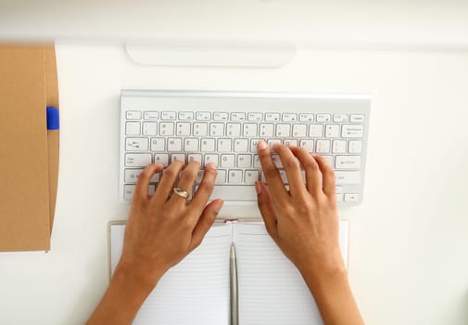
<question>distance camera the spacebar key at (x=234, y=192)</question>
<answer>about 761 mm</answer>
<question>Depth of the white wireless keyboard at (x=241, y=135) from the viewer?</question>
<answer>about 748 mm</answer>
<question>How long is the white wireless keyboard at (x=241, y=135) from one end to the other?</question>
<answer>about 281 mm</answer>
